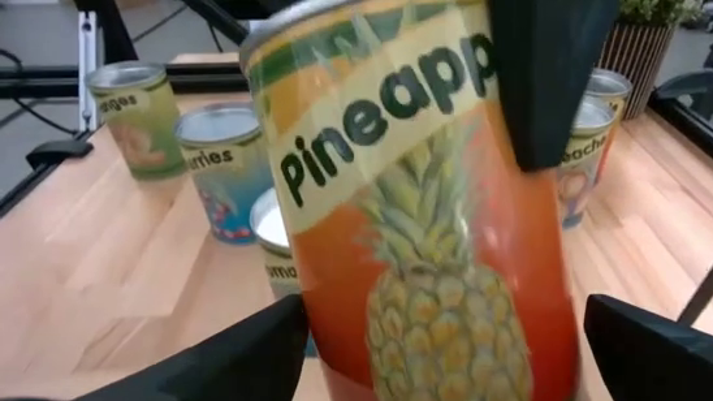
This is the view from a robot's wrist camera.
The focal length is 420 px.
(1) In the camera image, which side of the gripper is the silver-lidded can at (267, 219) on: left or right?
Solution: Left
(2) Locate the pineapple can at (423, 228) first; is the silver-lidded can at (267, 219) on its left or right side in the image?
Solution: Left
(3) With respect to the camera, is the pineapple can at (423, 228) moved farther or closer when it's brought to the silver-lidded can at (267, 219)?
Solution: Farther
